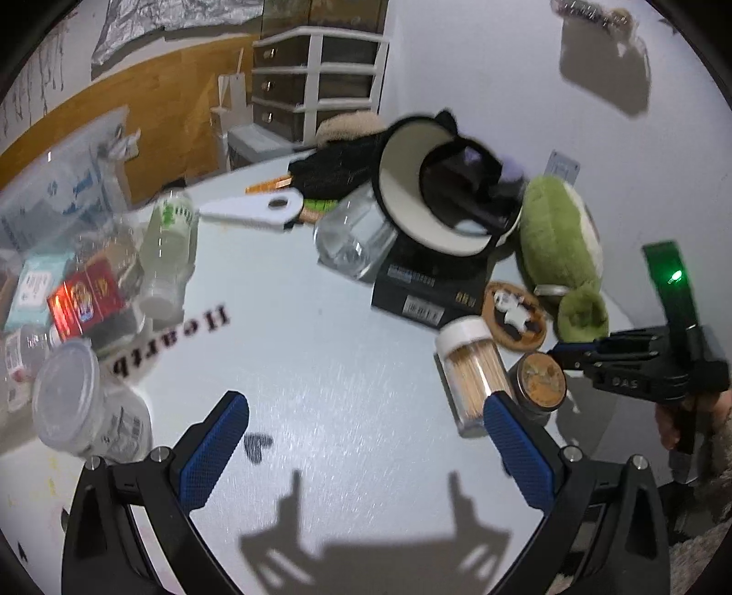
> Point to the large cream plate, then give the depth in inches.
This photo doesn't show any large cream plate.
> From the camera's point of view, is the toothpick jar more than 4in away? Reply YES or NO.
YES
